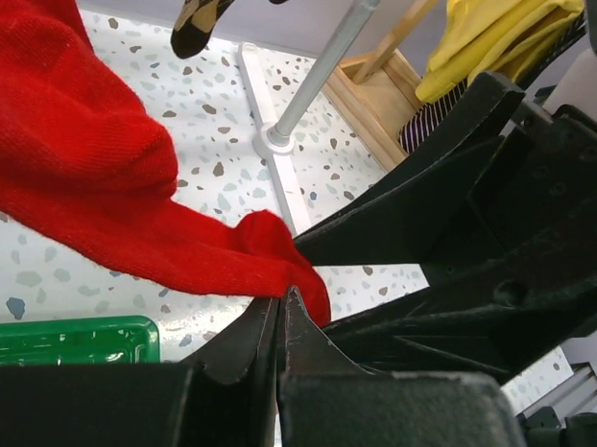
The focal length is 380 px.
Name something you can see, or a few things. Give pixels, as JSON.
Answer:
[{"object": "red sock", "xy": [94, 177]}]

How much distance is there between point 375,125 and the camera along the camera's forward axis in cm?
65.8

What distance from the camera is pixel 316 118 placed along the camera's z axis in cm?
65.6

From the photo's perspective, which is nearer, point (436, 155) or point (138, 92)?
point (436, 155)

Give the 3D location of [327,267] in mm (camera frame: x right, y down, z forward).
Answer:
(41, 62, 528)

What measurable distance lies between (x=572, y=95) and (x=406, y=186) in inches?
2.68

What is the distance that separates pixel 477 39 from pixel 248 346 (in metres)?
0.567

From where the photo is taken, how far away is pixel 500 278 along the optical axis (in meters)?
0.118

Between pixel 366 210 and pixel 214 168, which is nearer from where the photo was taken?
pixel 366 210

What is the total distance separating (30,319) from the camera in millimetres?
337

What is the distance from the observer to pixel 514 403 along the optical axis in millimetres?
595

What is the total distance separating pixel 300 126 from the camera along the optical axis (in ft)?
2.061

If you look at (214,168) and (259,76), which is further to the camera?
(259,76)

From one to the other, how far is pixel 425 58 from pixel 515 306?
0.844 meters

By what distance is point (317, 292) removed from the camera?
154mm

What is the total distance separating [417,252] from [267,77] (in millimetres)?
533

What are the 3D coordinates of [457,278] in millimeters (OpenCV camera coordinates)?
(54, 19, 127)

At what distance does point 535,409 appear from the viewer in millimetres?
611
